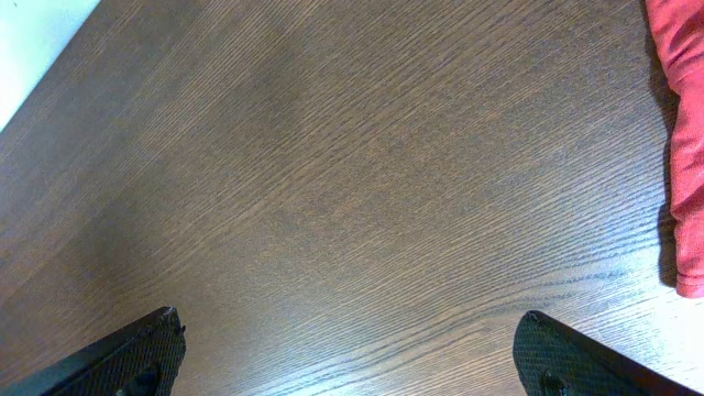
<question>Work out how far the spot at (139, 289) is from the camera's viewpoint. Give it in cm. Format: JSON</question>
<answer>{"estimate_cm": 37.8}</answer>
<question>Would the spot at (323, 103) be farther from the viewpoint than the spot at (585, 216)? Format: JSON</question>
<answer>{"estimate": true}</answer>
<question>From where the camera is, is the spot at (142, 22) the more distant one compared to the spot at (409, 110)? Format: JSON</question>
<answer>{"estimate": true}</answer>
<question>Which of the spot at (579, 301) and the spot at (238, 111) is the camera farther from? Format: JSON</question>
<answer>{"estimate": "spot at (238, 111)"}</answer>
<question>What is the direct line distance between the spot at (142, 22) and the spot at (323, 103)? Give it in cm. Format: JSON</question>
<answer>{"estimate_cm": 19.2}</answer>
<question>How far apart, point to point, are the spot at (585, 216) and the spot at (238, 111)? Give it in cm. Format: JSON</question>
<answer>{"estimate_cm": 27.5}</answer>
